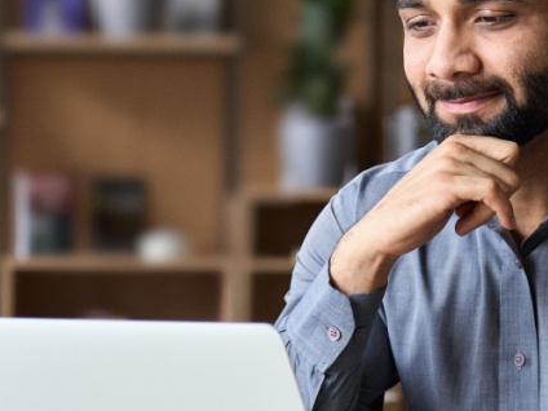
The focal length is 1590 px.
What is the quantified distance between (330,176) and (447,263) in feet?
8.70

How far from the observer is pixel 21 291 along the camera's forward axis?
14.6ft

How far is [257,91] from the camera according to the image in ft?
15.1

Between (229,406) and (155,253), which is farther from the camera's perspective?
(155,253)

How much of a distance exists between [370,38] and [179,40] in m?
0.58

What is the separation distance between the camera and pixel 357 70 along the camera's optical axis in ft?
15.0

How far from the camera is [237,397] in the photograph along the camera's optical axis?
122cm

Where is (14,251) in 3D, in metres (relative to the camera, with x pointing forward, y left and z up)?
(4.50, 0.72, -0.13)

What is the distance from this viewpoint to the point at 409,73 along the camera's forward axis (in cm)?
162

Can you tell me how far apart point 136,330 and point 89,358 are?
0.05 m

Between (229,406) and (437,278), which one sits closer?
(229,406)

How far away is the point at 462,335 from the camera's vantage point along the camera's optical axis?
1.66 meters

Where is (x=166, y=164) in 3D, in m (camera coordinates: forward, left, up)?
(4.62, 0.31, 0.12)

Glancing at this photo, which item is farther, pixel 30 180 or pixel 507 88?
pixel 30 180

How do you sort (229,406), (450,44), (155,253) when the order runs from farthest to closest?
(155,253) → (450,44) → (229,406)

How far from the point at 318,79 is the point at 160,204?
2.09 feet

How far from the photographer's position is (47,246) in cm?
441

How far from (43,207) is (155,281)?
40 cm

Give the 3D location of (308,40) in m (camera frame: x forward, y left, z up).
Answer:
(4.40, -0.09, 0.46)

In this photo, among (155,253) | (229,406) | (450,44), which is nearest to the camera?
(229,406)

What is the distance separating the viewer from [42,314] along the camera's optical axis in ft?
14.6

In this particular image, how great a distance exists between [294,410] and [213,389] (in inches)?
2.5

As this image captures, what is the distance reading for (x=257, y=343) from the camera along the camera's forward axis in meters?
1.20
